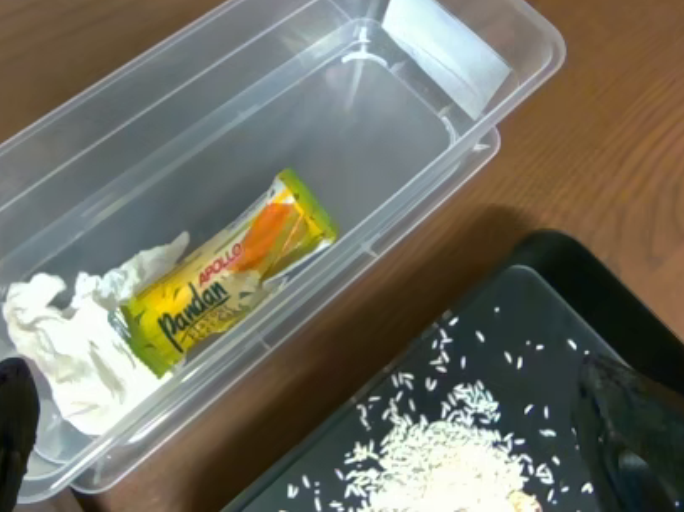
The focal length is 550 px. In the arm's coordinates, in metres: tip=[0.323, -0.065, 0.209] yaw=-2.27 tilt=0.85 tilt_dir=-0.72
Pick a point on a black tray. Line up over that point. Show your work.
Black tray: pixel (552, 301)
Spot straight below the gripper: (283, 439)
Gap right in the picture ≈ 0.160 m
Gap up in the picture ≈ 0.077 m
Picture right, in the arm's axes = (cos(yaw), sin(yaw)) = (cos(-2.27), sin(-2.27)) = (-0.644, -0.765)
Picture up, in the arm's axes = (-sin(yaw), cos(yaw)) = (0.765, -0.644)
Move = gap right × picture right + gap up × picture up = 0.160 × (-0.644, -0.765) + 0.077 × (0.765, -0.644) = (-0.044, -0.172) m
New position = tip + move = (0.323, -0.065) + (-0.044, -0.172) = (0.279, -0.237) m
Distance to move = √((-0.044)² + (-0.172)²) = 0.178 m
Already lined up (within 0.02 m)? 0.178 ≥ 0.02, so no
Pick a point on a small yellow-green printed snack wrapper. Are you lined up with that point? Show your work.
Small yellow-green printed snack wrapper: pixel (207, 294)
Spot straight below the gripper: (283, 439)
Gap right in the picture ≈ -0.043 m
Gap up in the picture ≈ 0.073 m
Picture right, in the arm's axes = (cos(yaw), sin(yaw)) = (cos(-2.27), sin(-2.27)) = (-0.644, -0.765)
Picture up, in the arm's axes = (-sin(yaw), cos(yaw)) = (0.765, -0.644)
Move = gap right × picture right + gap up × picture up = -0.043 × (-0.644, -0.765) + 0.073 × (0.765, -0.644) = (0.084, -0.014) m
New position = tip + move = (0.323, -0.065) + (0.084, -0.014) = (0.407, -0.079) m
Distance to move = √(0.084² + (-0.014)²) = 0.085 m
Lined up (within 0.02 m)? 0.085 ≥ 0.02, so no
